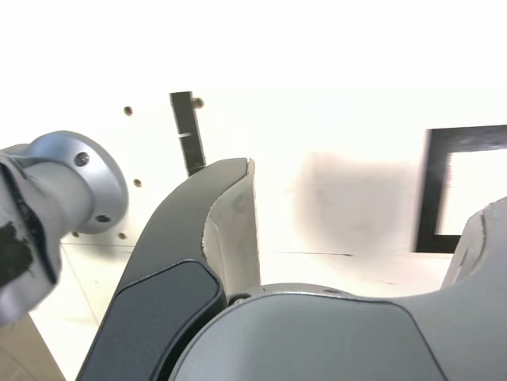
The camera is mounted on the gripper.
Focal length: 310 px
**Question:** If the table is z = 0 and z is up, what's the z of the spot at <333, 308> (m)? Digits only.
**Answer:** 0.193

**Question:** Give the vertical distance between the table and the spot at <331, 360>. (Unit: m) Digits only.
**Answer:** 0.202

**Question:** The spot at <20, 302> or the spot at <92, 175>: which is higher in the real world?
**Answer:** spot at <20, 302>

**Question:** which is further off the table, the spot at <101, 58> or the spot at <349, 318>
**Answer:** spot at <349, 318>

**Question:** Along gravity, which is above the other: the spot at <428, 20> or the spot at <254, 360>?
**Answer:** spot at <254, 360>

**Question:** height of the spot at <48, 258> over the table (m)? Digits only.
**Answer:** 0.082

